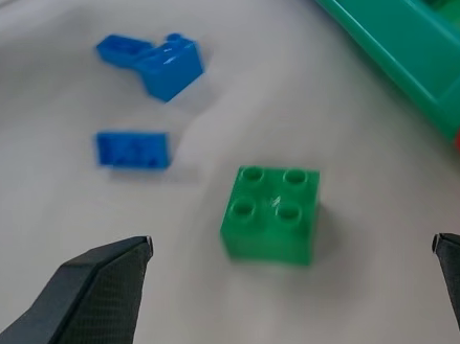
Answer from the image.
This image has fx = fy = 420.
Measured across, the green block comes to 3 cm.
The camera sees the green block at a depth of 14 cm.
